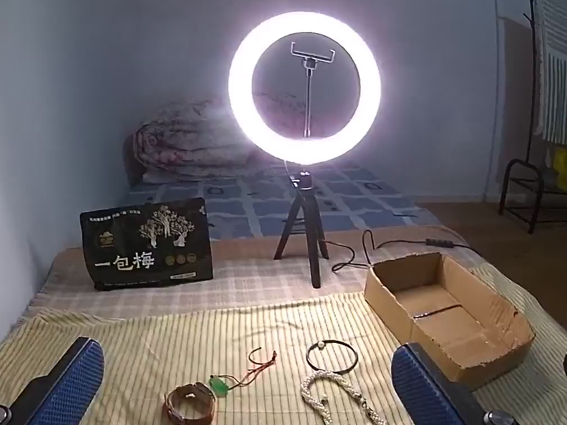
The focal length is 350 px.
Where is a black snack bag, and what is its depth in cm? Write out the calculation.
Position in the image: (159, 242)
Endpoints: (141, 204), (150, 285)
Apparent span = sqrt((150 - 141)^2 + (285 - 204)^2) = 81 px
Actual span ≈ 14.9 cm
Depth = focal length * actual span / apparent span = 350 * 14.9 / 81 = 64.4 cm
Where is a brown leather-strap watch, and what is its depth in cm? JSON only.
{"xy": [197, 393], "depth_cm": 38.5}
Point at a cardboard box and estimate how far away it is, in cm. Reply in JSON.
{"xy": [428, 301], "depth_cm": 52.7}
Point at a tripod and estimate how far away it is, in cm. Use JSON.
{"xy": [313, 230], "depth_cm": 62.0}
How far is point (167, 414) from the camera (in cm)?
36.1
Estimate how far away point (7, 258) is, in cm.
50.9
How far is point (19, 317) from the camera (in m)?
0.52
